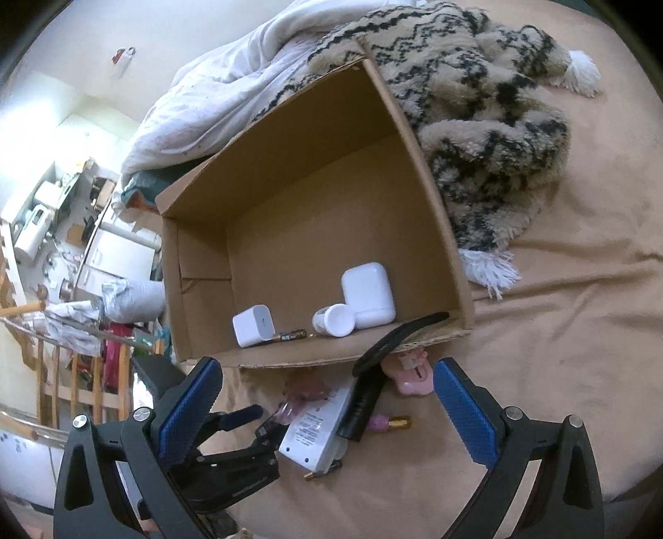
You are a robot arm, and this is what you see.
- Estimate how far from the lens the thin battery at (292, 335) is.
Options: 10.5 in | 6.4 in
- 10.5 in
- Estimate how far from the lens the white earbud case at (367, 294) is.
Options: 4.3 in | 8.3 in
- 8.3 in
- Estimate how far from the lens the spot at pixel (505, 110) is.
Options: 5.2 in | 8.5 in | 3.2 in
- 5.2 in
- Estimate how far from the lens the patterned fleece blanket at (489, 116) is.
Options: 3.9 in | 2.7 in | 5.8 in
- 5.8 in
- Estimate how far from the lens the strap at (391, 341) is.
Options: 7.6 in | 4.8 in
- 4.8 in
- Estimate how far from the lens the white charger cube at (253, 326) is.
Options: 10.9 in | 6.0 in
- 10.9 in
